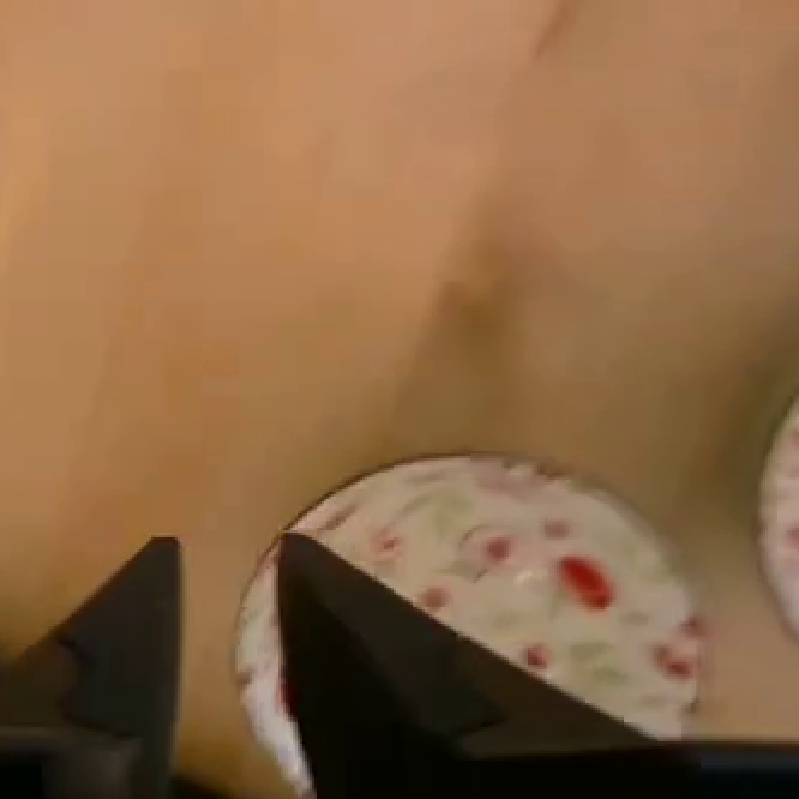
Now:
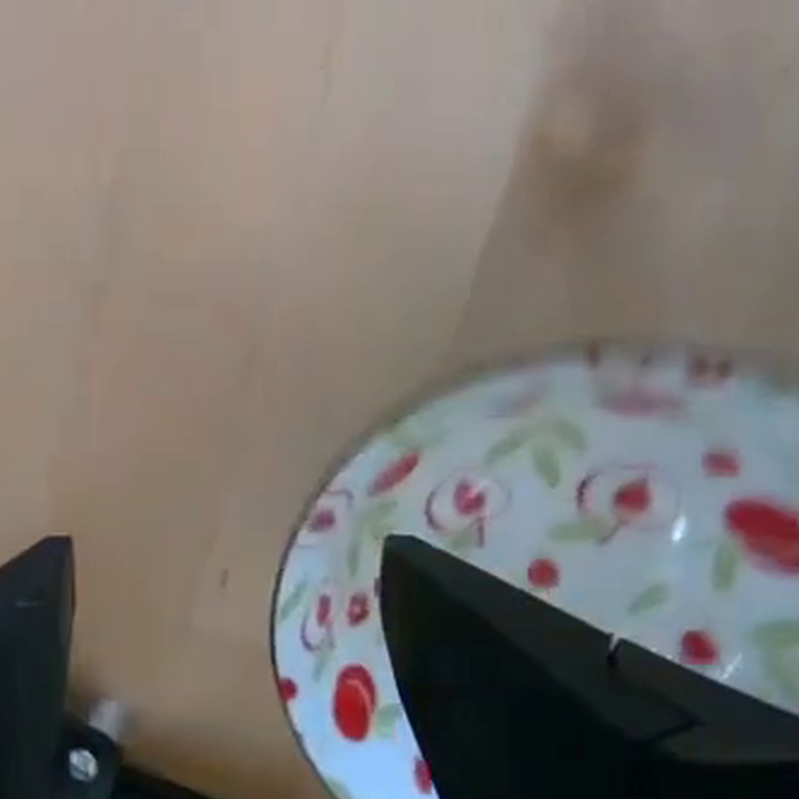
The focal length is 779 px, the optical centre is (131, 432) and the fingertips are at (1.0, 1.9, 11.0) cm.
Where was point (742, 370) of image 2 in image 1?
[566, 477]
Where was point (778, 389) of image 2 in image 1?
[586, 490]
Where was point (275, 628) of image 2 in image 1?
[240, 631]
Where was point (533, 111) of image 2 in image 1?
[448, 265]
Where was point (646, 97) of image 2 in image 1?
[528, 269]
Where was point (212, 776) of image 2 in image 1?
[187, 749]
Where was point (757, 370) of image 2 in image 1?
[575, 478]
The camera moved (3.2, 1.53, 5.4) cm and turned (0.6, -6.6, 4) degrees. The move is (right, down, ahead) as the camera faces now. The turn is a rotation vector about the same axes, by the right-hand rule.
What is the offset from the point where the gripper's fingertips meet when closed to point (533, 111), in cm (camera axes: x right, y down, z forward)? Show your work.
Same point in image 1: (448, 265)
Lens distortion: small
With the camera's turn undone = (448, 265) rotated by (-0.6, 6.6, -4) degrees = (544, 238)
Shift in y = 238 - 111 = 127 px
Pixels from centre = 238 - 432 = -194 px
Depth = (focal length · move down - pixels from centre · move ahead) / shift = (779 · 1.53 - (-194) · 5.4) / 127 = (1191.87 - (-1047.6)) / 127 = 2239.47 / 127 = 17.6 cm
Right of the camera ≈ 9.2 cm
Down from the camera ≈ -7.4 cm
Offset = (right, down, depth) - fingertips = (9.2, -7.4, 17.6) - (1.0, 1.9, 11.0) = (8.2, -9.3, 6.6) cm
Between the fingers? no
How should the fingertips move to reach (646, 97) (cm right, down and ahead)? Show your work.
Same point in image 1: (528, 269)
Lens distortion: small
With the camera's turn undone = (528, 269) rotated by (-0.6, 6.6, -4) degrees = (634, 234)
Shift in y = 234 - 97 = 137 px
Pixels from centre = 234 - 432 = -198 px
Depth = (focal length · move down - pixels from centre · move ahead) / shift = (779 · 1.53 - (-198) · 5.4) / 137 = (1191.87 - (-1069.2)) / 137 = 2261.07 / 137 = 16.5 cm
Right of the camera ≈ 11.1 cm
Down from the camera ≈ -7.2 cm
Offset = (right, down, depth) - fingertips = (11.1, -7.2, 16.5) - (1.0, 1.9, 11.0) = (10.1, -9.1, 5.5) cm
Between the fingers? no
